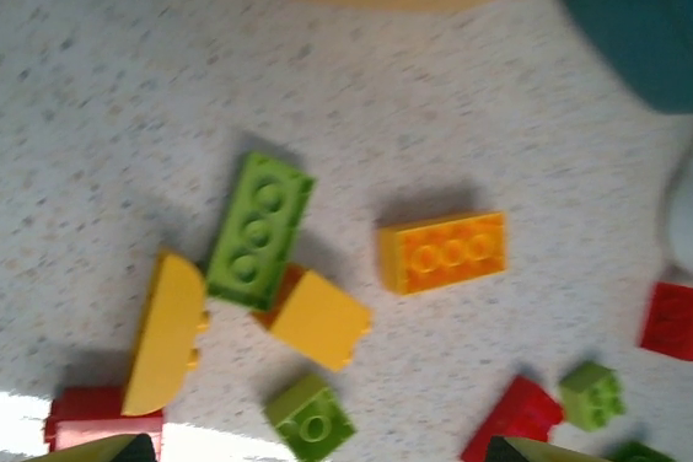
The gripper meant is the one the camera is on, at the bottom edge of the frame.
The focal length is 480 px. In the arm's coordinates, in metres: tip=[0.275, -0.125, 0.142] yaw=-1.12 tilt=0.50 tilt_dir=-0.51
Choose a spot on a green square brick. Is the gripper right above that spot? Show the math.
Green square brick: pixel (306, 414)
Spot straight below the gripper: (211, 324)
Offset right in the image ≈ 0.043 m
Offset up in the image ≈ -0.051 m
Image right, in the arm's axes = (cos(yaw), sin(yaw)) = (cos(-1.12), sin(-1.12)) = (0.436, -0.900)
Image up, in the arm's axes = (-sin(yaw), cos(yaw)) = (0.900, 0.436)
Move = offset right * image right + offset up * image up = 0.043 * (0.436, -0.900) + (-0.051) * (0.900, 0.436) = (-0.027, -0.061) m
New position = tip + move = (0.275, -0.125) + (-0.027, -0.061) = (0.248, -0.186) m
Distance to move = sqrt((-0.027)^2 + (-0.061)^2) = 0.067 m
Lined up (within 0.02 m)? 0.067 >= 0.02, so no
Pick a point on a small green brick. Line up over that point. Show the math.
Small green brick: pixel (590, 390)
Spot straight below the gripper: (211, 324)
Offset right in the image ≈ 0.234 m
Offset up in the image ≈ -0.071 m
Image right, in the arm's axes = (cos(yaw), sin(yaw)) = (cos(-1.12), sin(-1.12)) = (0.436, -0.900)
Image up, in the arm's axes = (-sin(yaw), cos(yaw)) = (0.900, 0.436)
Move = offset right * image right + offset up * image up = 0.234 * (0.436, -0.900) + (-0.071) * (0.900, 0.436) = (0.038, -0.242) m
New position = tip + move = (0.275, -0.125) + (0.038, -0.242) = (0.313, -0.367) m
Distance to move = sqrt(0.038^2 + (-0.242)^2) = 0.245 m
Already lined up (within 0.02 m)? 0.245 >= 0.02, so no
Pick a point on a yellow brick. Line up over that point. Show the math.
Yellow brick: pixel (320, 321)
Spot straight below the gripper: (211, 324)
Offset right in the image ≈ 0.044 m
Offset up in the image ≈ -0.003 m
Image right, in the arm's axes = (cos(yaw), sin(yaw)) = (cos(-1.12), sin(-1.12)) = (0.436, -0.900)
Image up, in the arm's axes = (-sin(yaw), cos(yaw)) = (0.900, 0.436)
Move = offset right * image right + offset up * image up = 0.044 * (0.436, -0.900) + (-0.003) * (0.900, 0.436) = (0.016, -0.041) m
New position = tip + move = (0.275, -0.125) + (0.016, -0.041) = (0.291, -0.166) m
Distance to move = sqrt(0.016^2 + (-0.041)^2) = 0.044 m
Already lined up (within 0.02 m)? 0.044 >= 0.02, so no
